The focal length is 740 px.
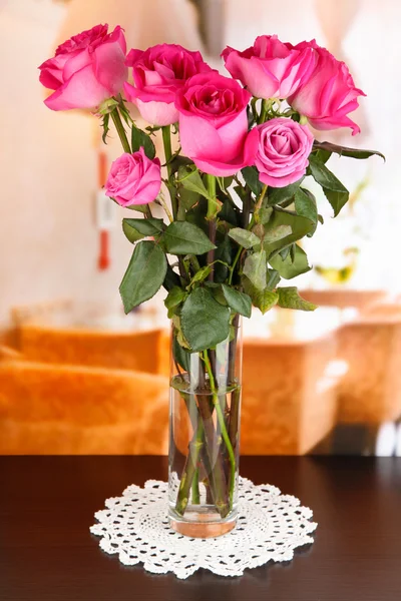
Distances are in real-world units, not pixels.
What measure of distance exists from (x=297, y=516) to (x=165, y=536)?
8.2 inches

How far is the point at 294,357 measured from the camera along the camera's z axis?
53.6 inches

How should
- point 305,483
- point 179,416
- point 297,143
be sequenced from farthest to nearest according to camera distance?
point 305,483, point 179,416, point 297,143

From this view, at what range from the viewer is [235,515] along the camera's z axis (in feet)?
3.45

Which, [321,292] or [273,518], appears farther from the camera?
[321,292]

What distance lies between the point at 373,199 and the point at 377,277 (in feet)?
0.47

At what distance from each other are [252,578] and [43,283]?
638mm

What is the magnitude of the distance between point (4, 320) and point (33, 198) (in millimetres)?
222

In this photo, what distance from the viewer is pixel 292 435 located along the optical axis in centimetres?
139

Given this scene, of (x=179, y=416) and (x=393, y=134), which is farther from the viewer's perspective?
(x=393, y=134)

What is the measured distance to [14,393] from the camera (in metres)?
1.34

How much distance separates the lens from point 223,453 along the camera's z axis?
3.33 ft

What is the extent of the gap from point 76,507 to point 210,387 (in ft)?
1.05

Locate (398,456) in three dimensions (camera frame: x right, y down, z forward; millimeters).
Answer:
(375, 295, 1401)

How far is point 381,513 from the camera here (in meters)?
1.14

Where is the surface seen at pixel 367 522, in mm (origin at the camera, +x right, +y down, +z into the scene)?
(251, 334, 1112)

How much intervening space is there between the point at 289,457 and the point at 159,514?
0.35 meters

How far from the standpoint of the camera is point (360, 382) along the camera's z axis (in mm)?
1379

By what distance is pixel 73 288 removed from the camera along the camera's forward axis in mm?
1324

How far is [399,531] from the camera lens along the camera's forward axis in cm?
108

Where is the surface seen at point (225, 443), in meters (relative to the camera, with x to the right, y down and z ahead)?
(0.03, 0.20, 1.01)

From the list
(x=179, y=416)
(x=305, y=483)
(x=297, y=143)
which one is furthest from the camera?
(x=305, y=483)
